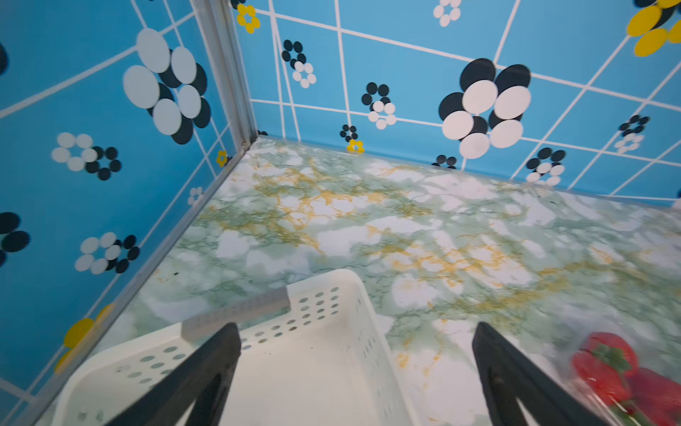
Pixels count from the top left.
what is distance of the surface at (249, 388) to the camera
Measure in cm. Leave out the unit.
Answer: 23.1
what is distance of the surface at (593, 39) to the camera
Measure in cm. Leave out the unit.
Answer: 34.7
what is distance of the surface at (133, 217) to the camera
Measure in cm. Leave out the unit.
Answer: 30.9
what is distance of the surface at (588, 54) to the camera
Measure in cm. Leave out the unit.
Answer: 36.0
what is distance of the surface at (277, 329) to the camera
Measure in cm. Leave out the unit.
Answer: 24.7
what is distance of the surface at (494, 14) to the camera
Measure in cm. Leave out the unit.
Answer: 34.7
